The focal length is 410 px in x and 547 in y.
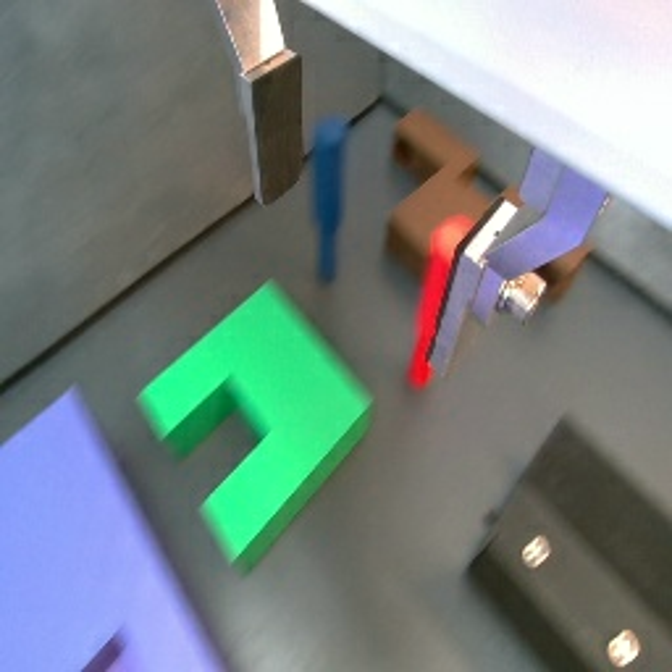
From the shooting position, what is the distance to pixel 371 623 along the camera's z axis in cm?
22.4

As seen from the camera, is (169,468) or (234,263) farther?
(234,263)

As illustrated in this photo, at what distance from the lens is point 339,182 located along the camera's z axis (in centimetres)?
26.7

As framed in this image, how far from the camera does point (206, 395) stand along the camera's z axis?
25.0cm

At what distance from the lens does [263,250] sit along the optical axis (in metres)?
0.34

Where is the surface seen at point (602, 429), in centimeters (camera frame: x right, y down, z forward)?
(18.6, 4.6, 27.7)

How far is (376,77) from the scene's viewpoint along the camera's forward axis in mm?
433

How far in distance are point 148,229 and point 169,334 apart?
0.07 metres

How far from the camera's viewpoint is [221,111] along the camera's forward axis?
342 millimetres

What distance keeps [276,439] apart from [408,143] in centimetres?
24.3

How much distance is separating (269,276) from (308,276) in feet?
0.10

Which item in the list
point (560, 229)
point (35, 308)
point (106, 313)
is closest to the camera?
point (560, 229)

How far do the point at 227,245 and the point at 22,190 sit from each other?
0.464ft

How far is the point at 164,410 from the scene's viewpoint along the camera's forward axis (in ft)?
0.81

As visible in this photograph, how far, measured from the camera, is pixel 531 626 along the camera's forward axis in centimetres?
20.3

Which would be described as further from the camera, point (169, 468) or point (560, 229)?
point (169, 468)

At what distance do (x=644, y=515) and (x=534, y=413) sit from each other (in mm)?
76

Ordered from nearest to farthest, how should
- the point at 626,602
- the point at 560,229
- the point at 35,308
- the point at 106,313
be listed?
the point at 560,229, the point at 626,602, the point at 35,308, the point at 106,313

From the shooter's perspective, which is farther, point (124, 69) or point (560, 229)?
point (124, 69)

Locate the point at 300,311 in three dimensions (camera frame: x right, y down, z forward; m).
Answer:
(-0.021, -0.016, 0.316)

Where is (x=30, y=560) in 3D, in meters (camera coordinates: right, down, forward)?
(-0.134, 0.075, 0.184)

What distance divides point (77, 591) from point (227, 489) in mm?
75

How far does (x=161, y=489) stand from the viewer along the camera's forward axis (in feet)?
0.83
